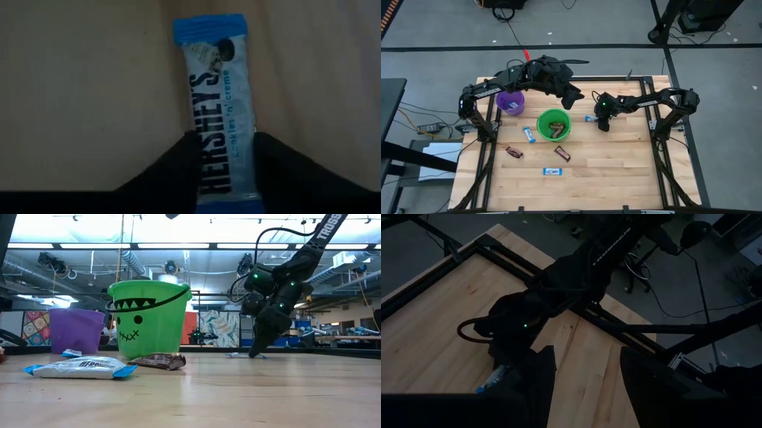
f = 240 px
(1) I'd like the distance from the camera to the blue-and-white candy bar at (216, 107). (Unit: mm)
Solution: Maybe 94 mm.
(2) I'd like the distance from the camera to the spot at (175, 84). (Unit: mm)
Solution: Maybe 106 mm.
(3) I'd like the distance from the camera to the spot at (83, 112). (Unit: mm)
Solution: Maybe 112 mm.
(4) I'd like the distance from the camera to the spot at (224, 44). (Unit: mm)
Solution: Maybe 95 mm.
